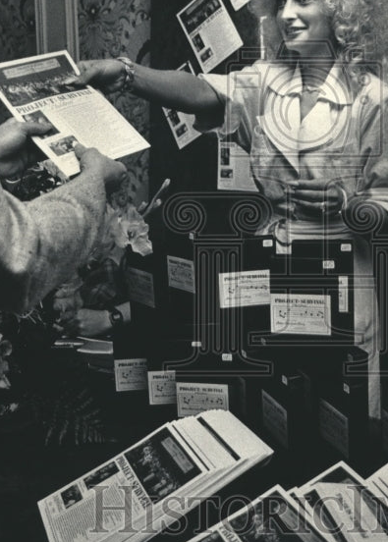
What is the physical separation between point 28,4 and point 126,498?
3.26ft

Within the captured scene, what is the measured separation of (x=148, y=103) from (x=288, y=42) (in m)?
0.37

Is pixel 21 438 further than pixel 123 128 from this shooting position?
Yes

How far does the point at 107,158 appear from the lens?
1.01 metres

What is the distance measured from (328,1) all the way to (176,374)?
77 cm

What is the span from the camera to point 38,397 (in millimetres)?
1376

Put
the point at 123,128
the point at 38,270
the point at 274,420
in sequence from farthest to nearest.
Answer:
the point at 274,420 → the point at 123,128 → the point at 38,270

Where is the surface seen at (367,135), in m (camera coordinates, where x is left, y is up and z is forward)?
(-0.32, 0.25, 1.31)

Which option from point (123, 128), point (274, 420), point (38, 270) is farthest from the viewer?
point (274, 420)

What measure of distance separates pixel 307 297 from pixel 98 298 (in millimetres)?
428

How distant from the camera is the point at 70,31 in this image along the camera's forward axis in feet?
4.80

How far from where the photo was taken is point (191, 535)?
48.3 inches

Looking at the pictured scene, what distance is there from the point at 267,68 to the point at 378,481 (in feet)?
2.58

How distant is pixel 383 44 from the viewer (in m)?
1.27

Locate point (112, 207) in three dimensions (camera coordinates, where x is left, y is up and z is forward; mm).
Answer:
(173, 135, 1485)

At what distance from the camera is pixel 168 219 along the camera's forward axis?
1.50 meters

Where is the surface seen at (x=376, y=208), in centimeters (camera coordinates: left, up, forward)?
(-34, 12, 131)

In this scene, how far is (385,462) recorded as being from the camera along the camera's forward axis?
130 cm

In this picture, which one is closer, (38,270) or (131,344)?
(38,270)

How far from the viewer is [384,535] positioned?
1132 millimetres

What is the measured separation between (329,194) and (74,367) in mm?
600

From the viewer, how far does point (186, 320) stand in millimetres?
1404

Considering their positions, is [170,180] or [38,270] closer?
[38,270]
